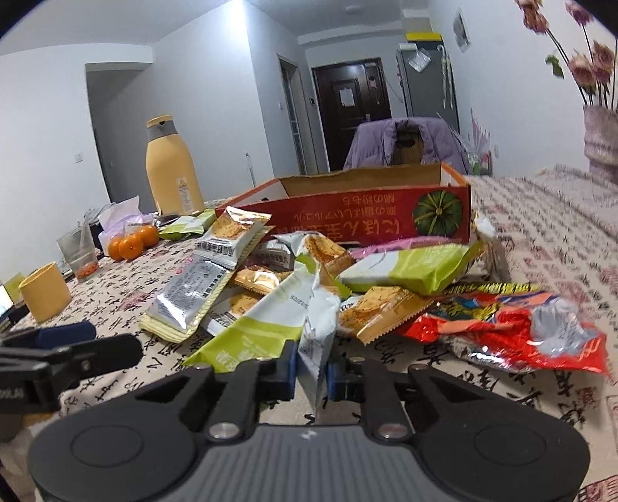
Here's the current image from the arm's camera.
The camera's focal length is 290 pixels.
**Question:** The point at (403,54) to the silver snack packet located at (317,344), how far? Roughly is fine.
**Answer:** 330 centimeters

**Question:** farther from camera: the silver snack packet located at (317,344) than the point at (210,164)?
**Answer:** No

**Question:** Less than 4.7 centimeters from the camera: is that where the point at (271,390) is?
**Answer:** No

